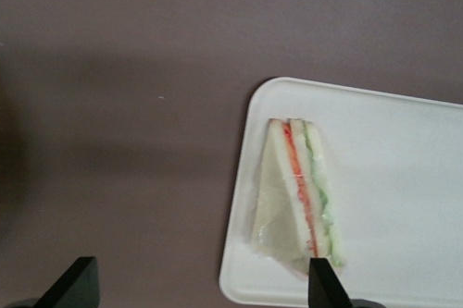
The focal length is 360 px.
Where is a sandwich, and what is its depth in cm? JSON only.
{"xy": [295, 229], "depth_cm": 31.4}
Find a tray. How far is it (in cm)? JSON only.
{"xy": [429, 174], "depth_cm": 40.2}
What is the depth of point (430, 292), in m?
0.455
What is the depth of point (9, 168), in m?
0.359
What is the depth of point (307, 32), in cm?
34.4
